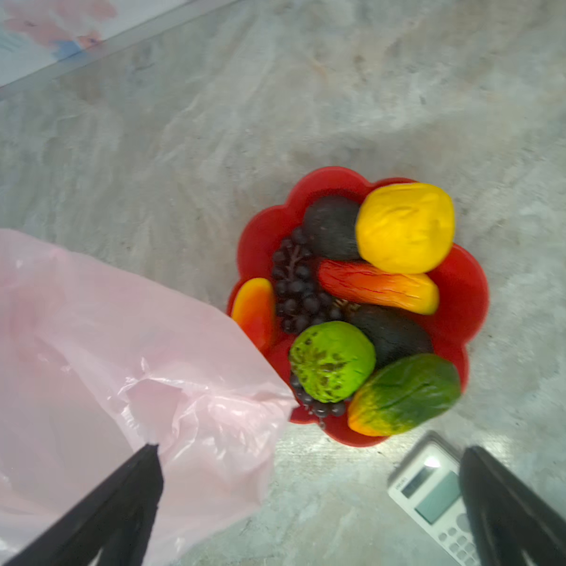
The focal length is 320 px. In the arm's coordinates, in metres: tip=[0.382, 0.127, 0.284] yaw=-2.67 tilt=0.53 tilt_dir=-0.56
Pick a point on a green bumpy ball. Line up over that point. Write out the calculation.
Green bumpy ball: at (331, 354)
Where the gripper would land: (371, 340)
Gap right in the image ≈ -0.028 m
Gap up in the image ≈ -0.006 m
Image right, in the arm's axes = (cos(yaw), sin(yaw)) = (cos(-2.67), sin(-2.67)) = (-0.891, -0.454)
Image up, in the arm's axes = (-sin(yaw), cos(yaw)) = (0.454, -0.891)
Move = gap right * image right + gap up * image up = -0.028 * (-0.891, -0.454) + (-0.006) * (0.454, -0.891) = (0.022, 0.018) m
Target = tip + move = (0.382, 0.127) + (0.022, 0.018) = (0.404, 0.145) m
Distance to move = sqrt(0.022^2 + 0.018^2) = 0.028 m
Lined up already (within 0.02 m)? 0.028 >= 0.02, so no
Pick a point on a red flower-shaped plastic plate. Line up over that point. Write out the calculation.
Red flower-shaped plastic plate: at (453, 325)
Where the gripper would land: (371, 340)
Gap right in the image ≈ 0.073 m
Gap up in the image ≈ 0.010 m
Image right, in the arm's axes = (cos(yaw), sin(yaw)) = (cos(-2.67), sin(-2.67)) = (-0.891, -0.454)
Image up, in the arm's axes = (-sin(yaw), cos(yaw)) = (0.454, -0.891)
Move = gap right * image right + gap up * image up = 0.073 * (-0.891, -0.454) + 0.010 * (0.454, -0.891) = (-0.061, -0.042) m
Target = tip + move = (0.382, 0.127) + (-0.061, -0.042) = (0.321, 0.085) m
Distance to move = sqrt((-0.061)^2 + (-0.042)^2) = 0.074 m
Lined up already (within 0.02 m)? 0.074 >= 0.02, so no
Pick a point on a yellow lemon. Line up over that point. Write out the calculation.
Yellow lemon: at (406, 217)
Where the gripper would land: (371, 340)
Gap right in the image ≈ 0.029 m
Gap up in the image ≈ 0.094 m
Image right, in the arm's axes = (cos(yaw), sin(yaw)) = (cos(-2.67), sin(-2.67)) = (-0.891, -0.454)
Image up, in the arm's axes = (-sin(yaw), cos(yaw)) = (0.454, -0.891)
Move = gap right * image right + gap up * image up = 0.029 * (-0.891, -0.454) + 0.094 * (0.454, -0.891) = (0.017, -0.097) m
Target = tip + move = (0.382, 0.127) + (0.017, -0.097) = (0.399, 0.030) m
Distance to move = sqrt(0.017^2 + (-0.097)^2) = 0.098 m
Lined up already (within 0.02 m)? 0.098 >= 0.02, so no
